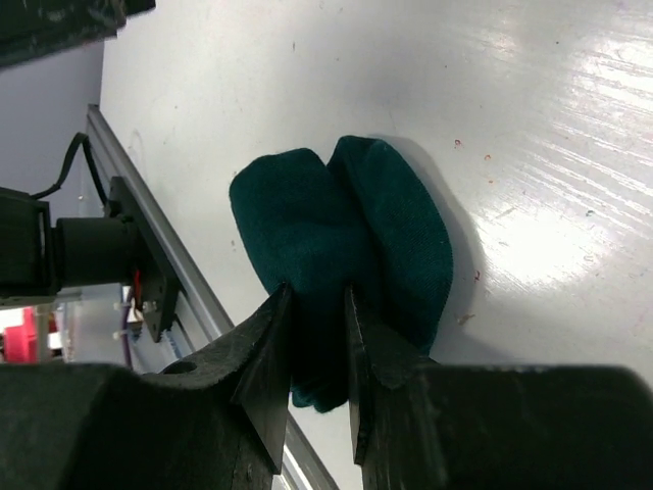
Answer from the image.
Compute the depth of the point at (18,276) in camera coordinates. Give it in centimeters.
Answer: 29.5
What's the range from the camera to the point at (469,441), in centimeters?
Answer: 3.0
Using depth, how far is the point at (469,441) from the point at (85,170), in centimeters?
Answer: 68.3
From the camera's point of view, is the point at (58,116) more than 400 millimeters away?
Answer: Yes.
